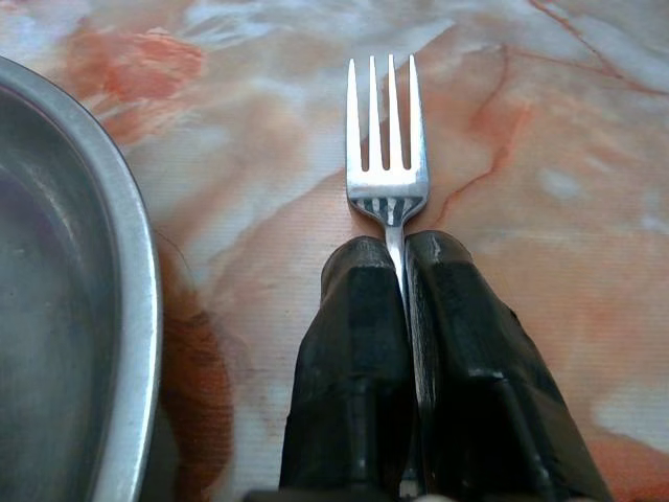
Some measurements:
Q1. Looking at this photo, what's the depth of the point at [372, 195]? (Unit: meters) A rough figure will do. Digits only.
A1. 0.12

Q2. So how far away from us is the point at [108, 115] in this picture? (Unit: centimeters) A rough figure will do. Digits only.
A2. 14

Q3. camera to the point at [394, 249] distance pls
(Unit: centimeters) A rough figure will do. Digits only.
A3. 11

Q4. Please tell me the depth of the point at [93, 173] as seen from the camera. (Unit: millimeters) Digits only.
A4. 81

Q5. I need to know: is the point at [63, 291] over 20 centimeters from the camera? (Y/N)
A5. N

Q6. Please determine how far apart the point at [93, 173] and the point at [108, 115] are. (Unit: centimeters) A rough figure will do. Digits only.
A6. 7

